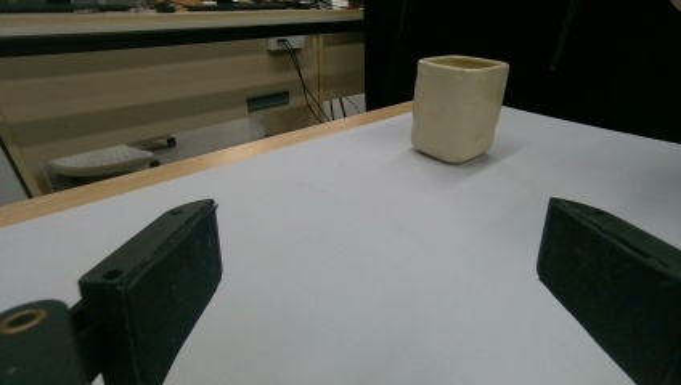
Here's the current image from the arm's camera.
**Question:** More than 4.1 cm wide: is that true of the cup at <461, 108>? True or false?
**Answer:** true

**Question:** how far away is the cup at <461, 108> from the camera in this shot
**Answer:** Its depth is about 0.366 m.

